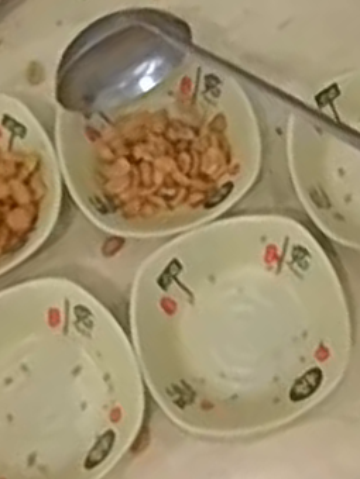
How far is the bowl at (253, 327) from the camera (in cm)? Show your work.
Opposite edges: (130, 327), (353, 327)
Real size ≈ 11.1 cm
Size in pixels = 353 − 130 = 223 px
Focal length ≈ 1010 px
Distance = focal length × real size / size in pixels = 1010 × 11.1 / 223 = 50.3 cm
